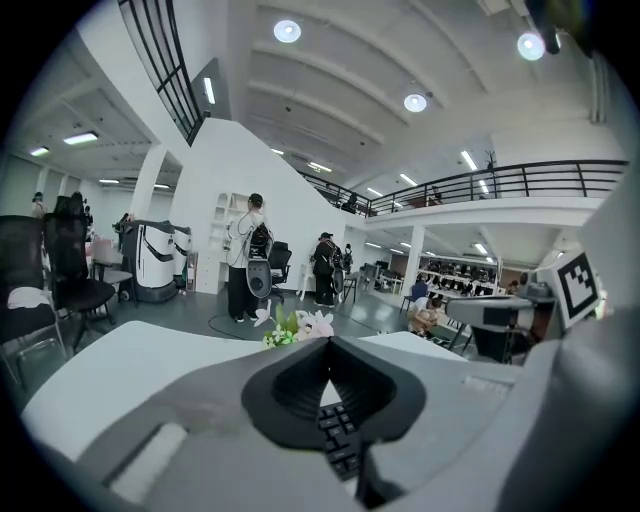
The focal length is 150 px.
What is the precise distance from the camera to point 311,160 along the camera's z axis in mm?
5938

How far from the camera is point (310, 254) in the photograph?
3274mm

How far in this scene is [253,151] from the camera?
2474 mm

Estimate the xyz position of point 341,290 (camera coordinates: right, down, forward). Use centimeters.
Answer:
(32.9, 56.8, 277.6)

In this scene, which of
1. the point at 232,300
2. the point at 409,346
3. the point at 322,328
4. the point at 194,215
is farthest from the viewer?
the point at 194,215

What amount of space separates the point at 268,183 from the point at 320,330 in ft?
10.23

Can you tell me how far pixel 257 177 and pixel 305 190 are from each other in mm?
1019

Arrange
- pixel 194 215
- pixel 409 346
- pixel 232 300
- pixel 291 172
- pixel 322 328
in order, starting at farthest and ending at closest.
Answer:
1. pixel 291 172
2. pixel 194 215
3. pixel 232 300
4. pixel 409 346
5. pixel 322 328

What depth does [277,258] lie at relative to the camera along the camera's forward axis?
2.81 metres

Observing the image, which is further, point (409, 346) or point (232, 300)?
point (232, 300)

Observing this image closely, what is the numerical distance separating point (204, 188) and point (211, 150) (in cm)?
79.7

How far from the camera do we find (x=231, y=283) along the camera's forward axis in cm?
160.1

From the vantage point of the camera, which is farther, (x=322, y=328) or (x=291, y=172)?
(x=291, y=172)

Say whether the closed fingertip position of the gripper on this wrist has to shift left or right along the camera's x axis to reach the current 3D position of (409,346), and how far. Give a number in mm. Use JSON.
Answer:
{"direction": "right", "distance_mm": 366}

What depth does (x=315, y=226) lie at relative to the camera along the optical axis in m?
3.25

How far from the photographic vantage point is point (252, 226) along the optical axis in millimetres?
1559

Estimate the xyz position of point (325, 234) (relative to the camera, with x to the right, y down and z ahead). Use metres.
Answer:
(0.033, -0.510, 2.964)

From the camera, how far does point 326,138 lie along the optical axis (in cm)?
470.9

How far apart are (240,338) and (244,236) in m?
1.11

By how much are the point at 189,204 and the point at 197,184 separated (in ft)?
1.30

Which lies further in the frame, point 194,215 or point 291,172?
point 291,172

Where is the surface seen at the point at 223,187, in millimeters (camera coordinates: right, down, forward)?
(-1855, -1348, 2337)

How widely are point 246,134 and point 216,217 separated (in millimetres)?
1825

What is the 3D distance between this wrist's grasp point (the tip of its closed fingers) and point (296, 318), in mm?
251

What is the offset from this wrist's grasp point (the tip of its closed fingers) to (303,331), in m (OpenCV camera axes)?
(-0.052, 0.100, 0.195)

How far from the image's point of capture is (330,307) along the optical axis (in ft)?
9.37

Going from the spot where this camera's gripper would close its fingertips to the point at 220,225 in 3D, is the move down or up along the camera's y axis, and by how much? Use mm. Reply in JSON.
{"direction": "up", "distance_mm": 684}
